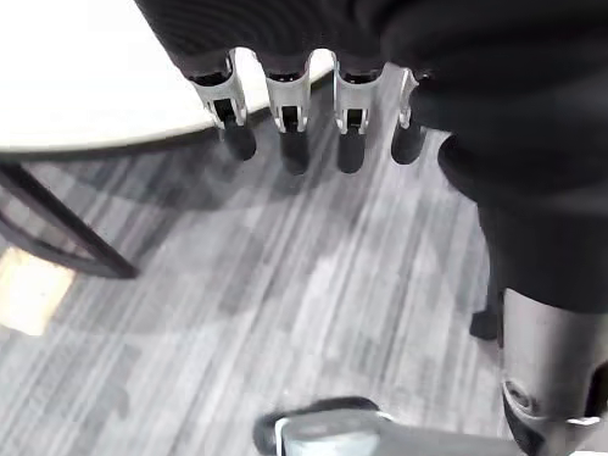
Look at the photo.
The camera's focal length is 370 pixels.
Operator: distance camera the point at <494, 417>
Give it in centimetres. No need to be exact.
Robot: 55 centimetres
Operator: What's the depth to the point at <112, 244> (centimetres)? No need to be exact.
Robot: 61 centimetres
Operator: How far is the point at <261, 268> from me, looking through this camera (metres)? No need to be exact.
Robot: 0.61 metres
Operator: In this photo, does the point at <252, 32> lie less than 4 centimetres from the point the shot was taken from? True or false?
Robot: false
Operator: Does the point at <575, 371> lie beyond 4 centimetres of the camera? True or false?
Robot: true
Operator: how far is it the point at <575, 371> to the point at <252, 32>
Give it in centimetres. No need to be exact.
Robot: 11 centimetres
